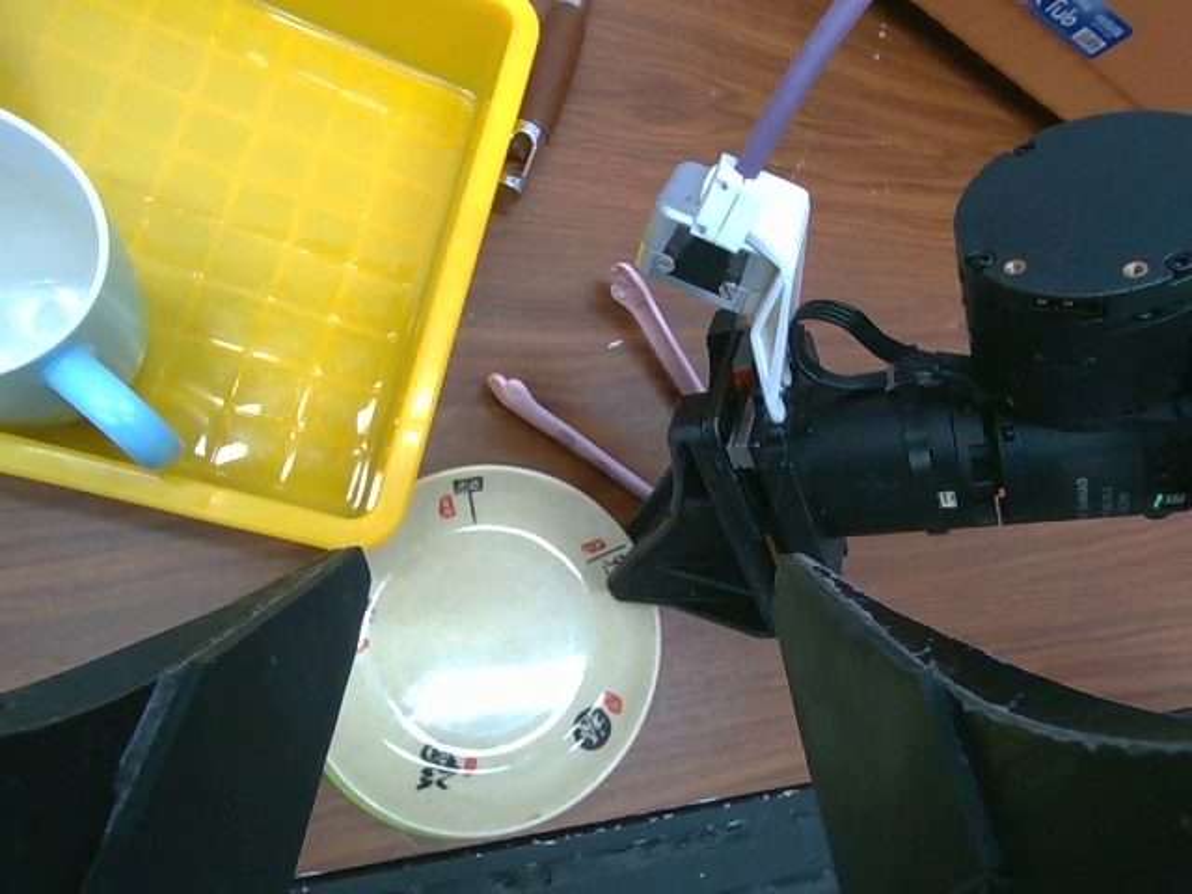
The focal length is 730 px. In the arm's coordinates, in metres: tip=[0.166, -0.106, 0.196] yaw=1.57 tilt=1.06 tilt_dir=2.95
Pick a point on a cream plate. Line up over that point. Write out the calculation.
Cream plate: pixel (498, 693)
Spot straight below the gripper: (446, 581)
Offset right in the image ≈ 0.024 m
Offset up in the image ≈ -0.048 m
Image right, in the arm's axes = (cos(yaw), sin(yaw)) = (cos(1.57), sin(1.57)) = (0.001, 1.000)
Image up, in the arm's axes = (-sin(yaw), cos(yaw)) = (-1.000, 0.001)
Move = offset right · image right + offset up · image up = 0.024 · (0.001, 1.000) + (-0.048) · (-1.000, 0.001) = (0.048, 0.024) m
Goal = tip + move = (0.166, -0.106) + (0.048, 0.024) = (0.214, -0.082) m
Distance to move = √(0.048² + 0.024²) = 0.054 m
Lined up to begin with (within 0.02 m)? 0.054 ≥ 0.02, so no
